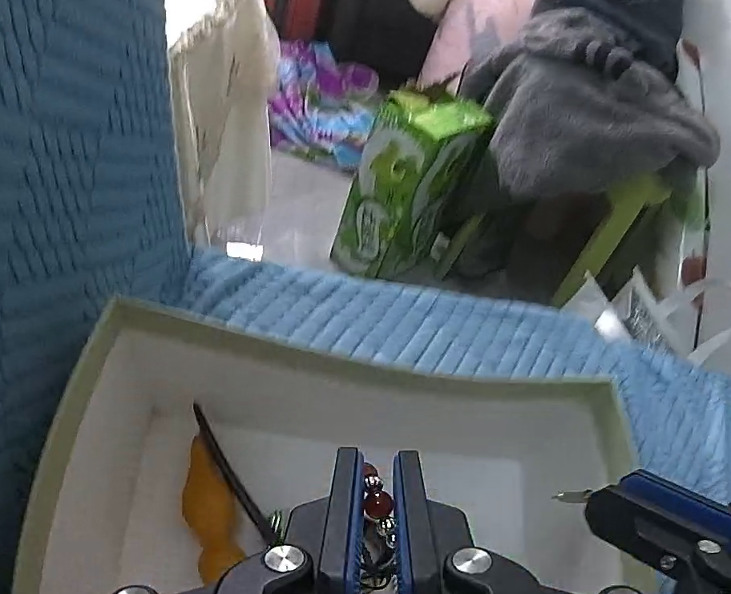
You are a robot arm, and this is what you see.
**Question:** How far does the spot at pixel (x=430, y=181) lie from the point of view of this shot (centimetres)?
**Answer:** approximately 76.8 cm

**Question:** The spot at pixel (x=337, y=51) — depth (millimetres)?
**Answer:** approximately 1337 mm

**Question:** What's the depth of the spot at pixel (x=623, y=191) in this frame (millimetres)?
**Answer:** approximately 637 mm

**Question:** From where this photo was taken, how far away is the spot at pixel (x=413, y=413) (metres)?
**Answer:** approximately 0.238 m

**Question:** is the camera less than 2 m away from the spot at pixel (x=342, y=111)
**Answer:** yes

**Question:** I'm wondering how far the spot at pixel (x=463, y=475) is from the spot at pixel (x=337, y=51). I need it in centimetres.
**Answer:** approximately 135.1 cm

